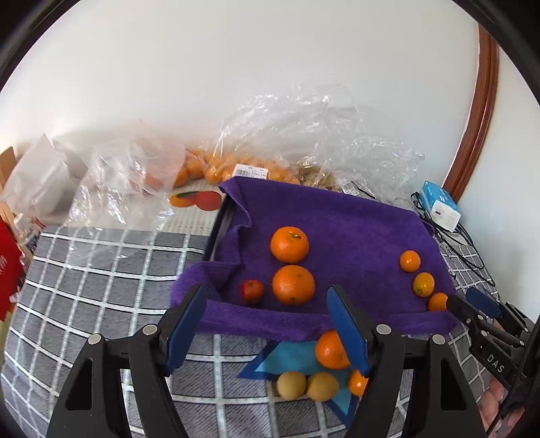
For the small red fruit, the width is 2.1 centimeters.
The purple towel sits 29.9 centimeters from the camera.
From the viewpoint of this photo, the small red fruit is 18.4 centimeters away.
